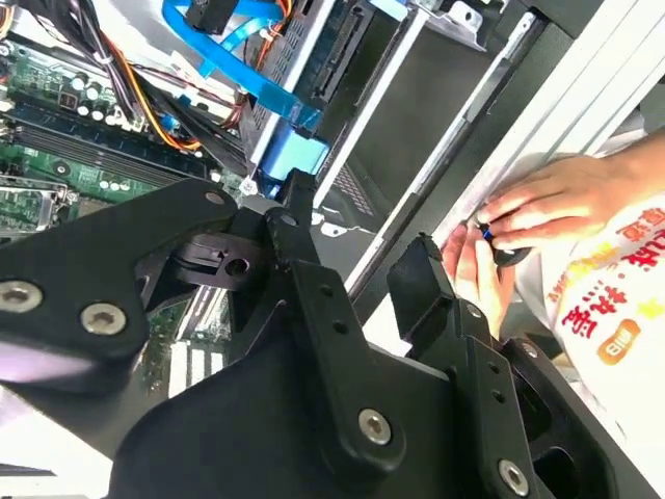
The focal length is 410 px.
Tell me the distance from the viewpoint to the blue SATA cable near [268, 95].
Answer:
Around 14.8 cm.
